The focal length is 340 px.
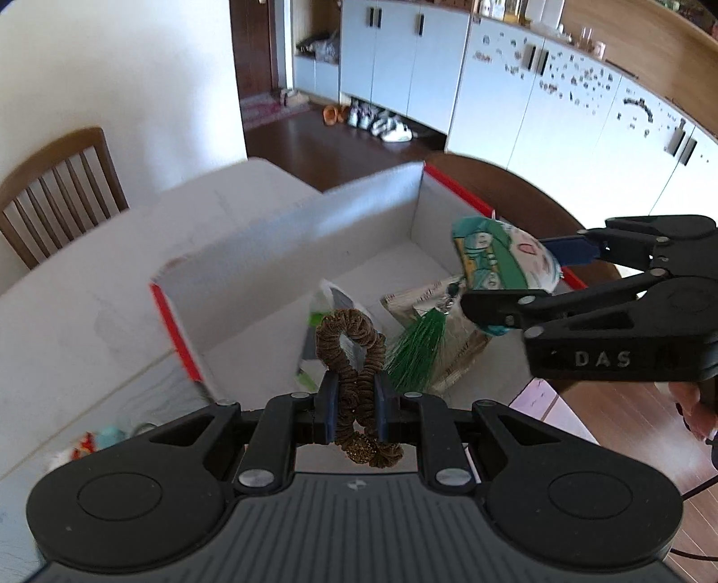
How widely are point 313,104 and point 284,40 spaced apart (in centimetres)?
67.0

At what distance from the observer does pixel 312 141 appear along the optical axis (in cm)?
205.9

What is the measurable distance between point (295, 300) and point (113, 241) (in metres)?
0.301

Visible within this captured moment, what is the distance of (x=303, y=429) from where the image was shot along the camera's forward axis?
0.096 m

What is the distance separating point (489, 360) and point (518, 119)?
1633mm

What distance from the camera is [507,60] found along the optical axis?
1.229 meters

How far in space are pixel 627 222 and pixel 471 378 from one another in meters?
0.195

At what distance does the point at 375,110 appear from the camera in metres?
2.129

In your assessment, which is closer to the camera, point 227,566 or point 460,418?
point 227,566

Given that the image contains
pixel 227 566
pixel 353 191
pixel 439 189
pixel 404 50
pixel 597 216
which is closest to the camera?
pixel 227 566

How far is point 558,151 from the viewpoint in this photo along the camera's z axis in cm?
133.6

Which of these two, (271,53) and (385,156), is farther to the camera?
(271,53)

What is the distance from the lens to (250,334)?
1.015ft

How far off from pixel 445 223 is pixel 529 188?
23.0 centimetres

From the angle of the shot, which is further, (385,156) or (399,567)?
(385,156)

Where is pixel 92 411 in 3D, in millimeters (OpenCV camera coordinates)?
(-263, 112, 243)

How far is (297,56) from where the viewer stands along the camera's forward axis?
7.378ft

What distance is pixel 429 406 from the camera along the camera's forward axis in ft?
0.312

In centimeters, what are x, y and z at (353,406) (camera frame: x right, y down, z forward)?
(-0.1, 4.4, 13.1)

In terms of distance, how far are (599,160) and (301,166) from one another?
1633 millimetres

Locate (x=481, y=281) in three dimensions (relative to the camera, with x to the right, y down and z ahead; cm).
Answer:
(6.6, -0.9, 16.9)

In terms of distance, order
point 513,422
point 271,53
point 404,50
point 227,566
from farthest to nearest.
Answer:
point 271,53 > point 404,50 > point 513,422 > point 227,566

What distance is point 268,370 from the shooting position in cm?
28.9
